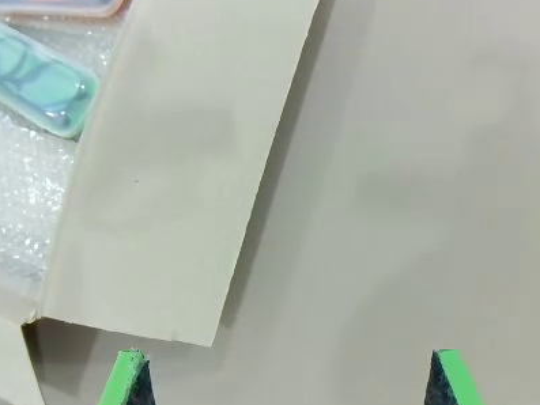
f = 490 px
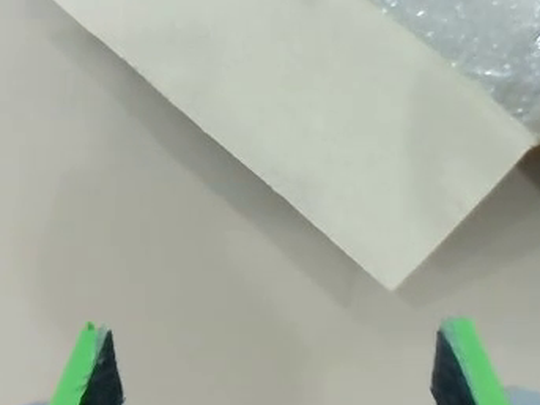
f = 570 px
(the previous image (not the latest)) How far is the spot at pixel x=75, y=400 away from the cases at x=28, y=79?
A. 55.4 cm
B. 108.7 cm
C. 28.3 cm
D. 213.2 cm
C.
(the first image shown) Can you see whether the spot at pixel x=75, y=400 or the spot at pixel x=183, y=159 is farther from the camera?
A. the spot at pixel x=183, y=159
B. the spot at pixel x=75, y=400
B.
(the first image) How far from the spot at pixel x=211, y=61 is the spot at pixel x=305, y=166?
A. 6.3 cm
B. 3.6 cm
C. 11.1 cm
C.
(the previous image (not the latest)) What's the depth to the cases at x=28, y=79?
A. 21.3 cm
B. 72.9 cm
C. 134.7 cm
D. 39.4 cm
D.
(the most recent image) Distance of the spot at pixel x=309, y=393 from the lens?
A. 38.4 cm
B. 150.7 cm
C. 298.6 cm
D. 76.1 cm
A.
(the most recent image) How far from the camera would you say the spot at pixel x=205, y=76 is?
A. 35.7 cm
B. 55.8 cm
A.
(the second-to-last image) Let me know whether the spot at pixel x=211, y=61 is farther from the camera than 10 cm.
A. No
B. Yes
B.
